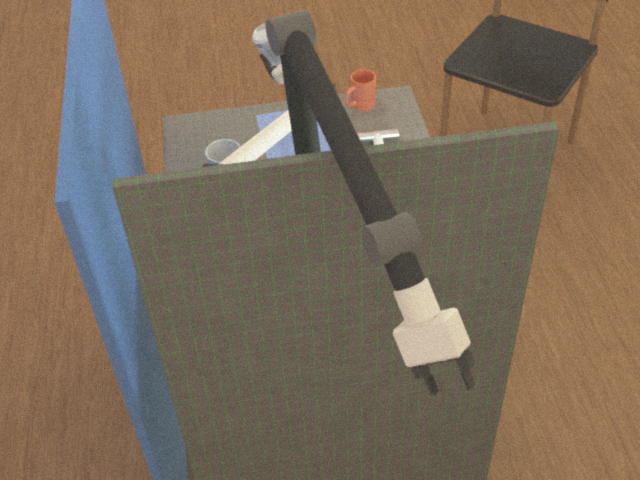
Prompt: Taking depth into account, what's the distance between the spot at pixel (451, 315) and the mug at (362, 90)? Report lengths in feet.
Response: around 3.8 ft

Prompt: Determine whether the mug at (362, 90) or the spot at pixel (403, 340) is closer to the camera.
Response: the spot at pixel (403, 340)

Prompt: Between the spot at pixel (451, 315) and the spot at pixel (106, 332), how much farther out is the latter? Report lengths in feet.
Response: around 1.1 ft

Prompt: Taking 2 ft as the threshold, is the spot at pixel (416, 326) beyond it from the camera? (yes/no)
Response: yes

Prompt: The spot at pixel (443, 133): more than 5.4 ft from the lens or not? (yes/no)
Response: yes

